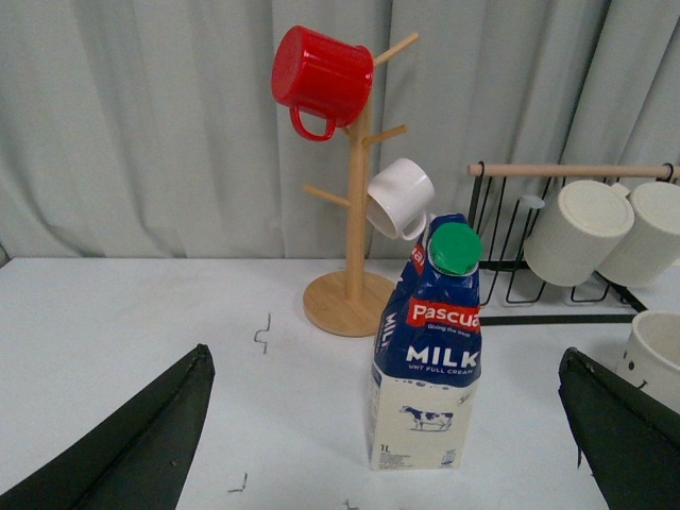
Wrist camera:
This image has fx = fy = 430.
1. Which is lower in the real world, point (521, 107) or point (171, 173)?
point (171, 173)
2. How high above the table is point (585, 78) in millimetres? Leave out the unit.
258
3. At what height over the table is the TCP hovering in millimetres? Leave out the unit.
257
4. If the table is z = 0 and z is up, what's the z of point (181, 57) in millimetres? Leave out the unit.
278
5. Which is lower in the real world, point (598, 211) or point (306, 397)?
point (306, 397)
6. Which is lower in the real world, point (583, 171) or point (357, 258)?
point (357, 258)
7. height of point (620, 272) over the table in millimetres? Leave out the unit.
76
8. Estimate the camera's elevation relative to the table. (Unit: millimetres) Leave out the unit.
328
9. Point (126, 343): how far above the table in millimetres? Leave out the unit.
0
